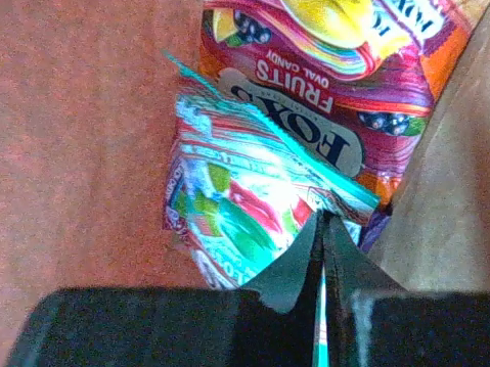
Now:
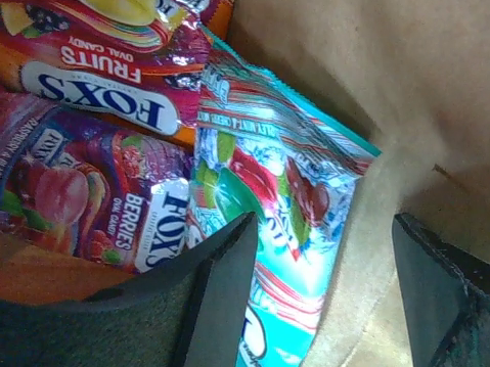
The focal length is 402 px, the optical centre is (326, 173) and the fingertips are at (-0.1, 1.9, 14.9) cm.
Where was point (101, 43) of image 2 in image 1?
[298, 62]
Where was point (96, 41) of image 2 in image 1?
[294, 59]
